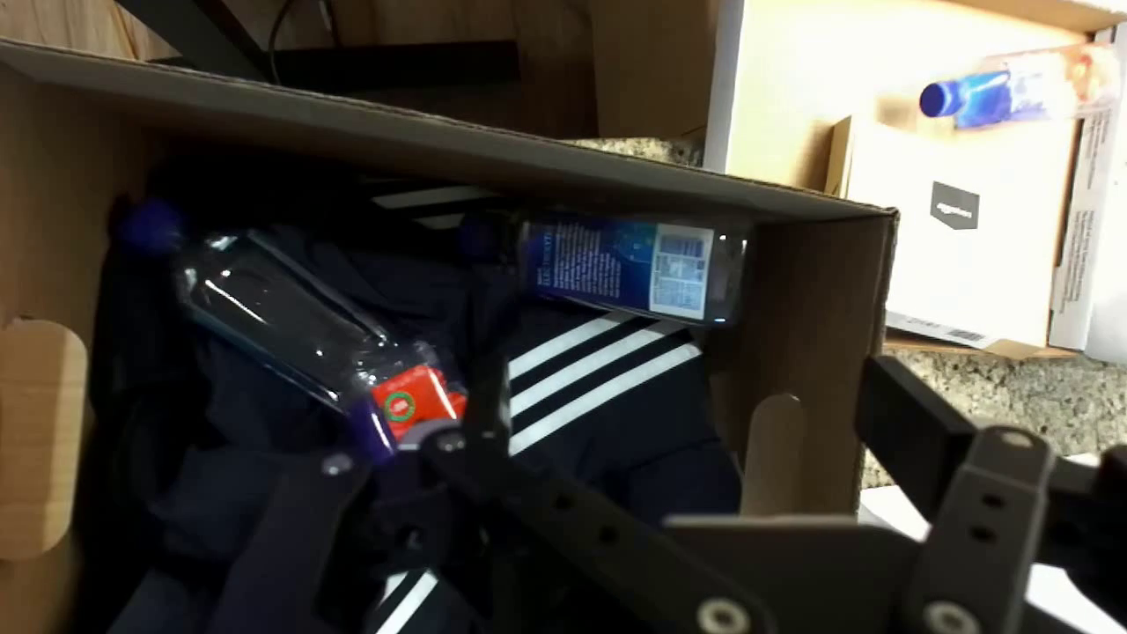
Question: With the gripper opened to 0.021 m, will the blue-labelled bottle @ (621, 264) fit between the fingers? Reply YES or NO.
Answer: NO

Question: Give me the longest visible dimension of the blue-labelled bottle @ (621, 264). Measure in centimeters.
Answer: 17.1 cm

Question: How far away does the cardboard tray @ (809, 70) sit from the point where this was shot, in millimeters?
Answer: 563 mm

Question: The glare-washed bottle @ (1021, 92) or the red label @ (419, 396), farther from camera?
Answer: the glare-washed bottle

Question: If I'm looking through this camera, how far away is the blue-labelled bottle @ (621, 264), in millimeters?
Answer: 366 mm

